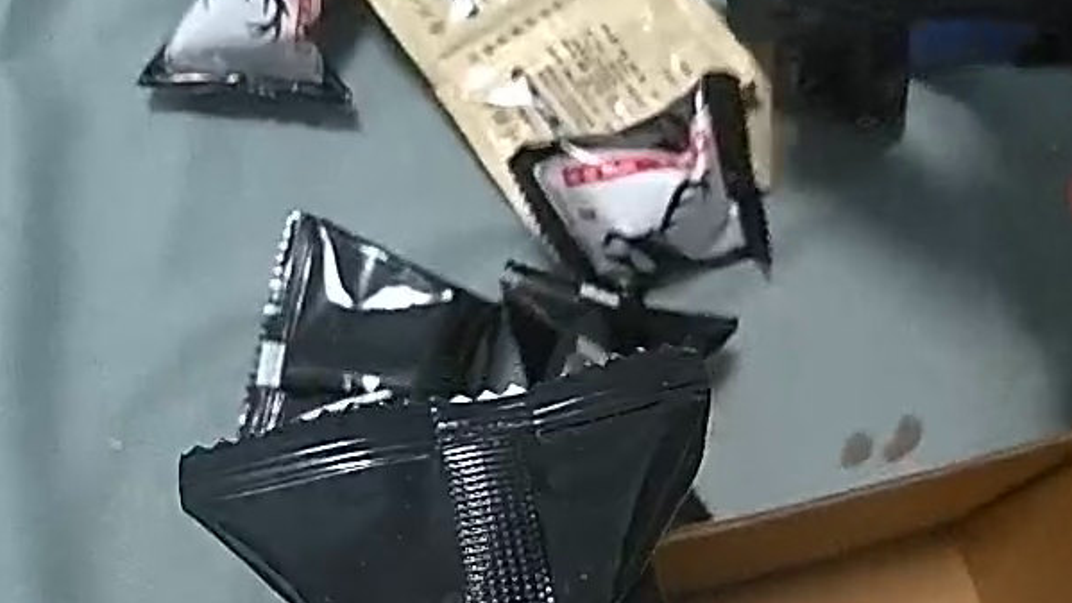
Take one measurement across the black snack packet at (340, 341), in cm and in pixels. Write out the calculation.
True size ≈ 4.9 cm
Edges: (261, 320), (482, 380)
Size in the image = √((482 - 261)² + (380 - 320)²) = 229 px
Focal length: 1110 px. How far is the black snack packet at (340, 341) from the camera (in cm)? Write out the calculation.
Depth = focal length × true size / size in the image = 1110 × 4.9 / 229 = 23.8 cm
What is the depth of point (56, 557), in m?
0.23
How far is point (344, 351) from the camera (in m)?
0.23
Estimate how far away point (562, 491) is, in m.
0.10
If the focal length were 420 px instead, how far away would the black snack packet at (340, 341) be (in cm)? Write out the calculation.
Depth = focal length × true size / size in the image = 420 × 4.9 / 229 = 9.0 cm
